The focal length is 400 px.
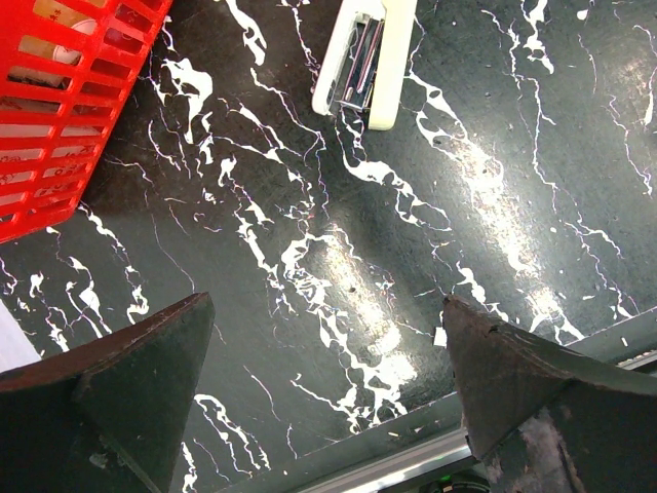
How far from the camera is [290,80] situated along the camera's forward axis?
27.0cm

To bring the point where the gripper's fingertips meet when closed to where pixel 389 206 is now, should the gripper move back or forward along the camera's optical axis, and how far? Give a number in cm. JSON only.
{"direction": "forward", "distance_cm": 13.0}

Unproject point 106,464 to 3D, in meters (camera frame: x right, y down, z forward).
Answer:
(-0.045, 0.044, 0.080)

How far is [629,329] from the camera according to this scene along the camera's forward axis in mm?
284

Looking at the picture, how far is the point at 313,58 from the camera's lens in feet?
0.871

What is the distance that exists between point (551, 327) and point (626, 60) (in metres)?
0.178

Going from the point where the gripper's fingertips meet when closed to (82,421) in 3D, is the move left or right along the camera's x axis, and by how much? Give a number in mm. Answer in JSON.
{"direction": "left", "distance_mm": 43}

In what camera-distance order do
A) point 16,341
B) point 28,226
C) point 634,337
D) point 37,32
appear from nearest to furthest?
point 37,32, point 28,226, point 634,337, point 16,341

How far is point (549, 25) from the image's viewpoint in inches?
9.67

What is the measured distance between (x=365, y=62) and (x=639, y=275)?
0.757 feet

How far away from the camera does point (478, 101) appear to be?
0.849 feet

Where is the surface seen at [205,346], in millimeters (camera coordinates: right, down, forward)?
(-45, 35, 145)

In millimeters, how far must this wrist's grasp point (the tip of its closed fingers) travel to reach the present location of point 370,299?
149

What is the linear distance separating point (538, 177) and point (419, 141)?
0.082 meters

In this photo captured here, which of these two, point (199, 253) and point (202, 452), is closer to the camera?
point (199, 253)

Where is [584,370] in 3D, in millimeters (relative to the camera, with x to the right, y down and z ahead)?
(50, 24, 78)

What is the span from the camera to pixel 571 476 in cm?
7.2

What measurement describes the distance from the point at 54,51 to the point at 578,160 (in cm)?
30.9

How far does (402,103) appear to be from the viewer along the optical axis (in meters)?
0.265

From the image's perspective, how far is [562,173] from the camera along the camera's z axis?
26.1 cm

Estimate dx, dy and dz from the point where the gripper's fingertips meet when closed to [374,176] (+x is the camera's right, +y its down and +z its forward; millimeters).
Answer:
(32, -70, 127)

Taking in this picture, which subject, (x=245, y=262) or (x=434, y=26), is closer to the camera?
(x=434, y=26)

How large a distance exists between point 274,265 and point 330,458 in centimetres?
16.9

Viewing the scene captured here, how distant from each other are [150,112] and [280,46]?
4.13 inches

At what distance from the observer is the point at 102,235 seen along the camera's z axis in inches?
12.17

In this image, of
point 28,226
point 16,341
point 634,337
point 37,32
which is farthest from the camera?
point 16,341

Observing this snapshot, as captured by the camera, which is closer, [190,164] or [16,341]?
[190,164]
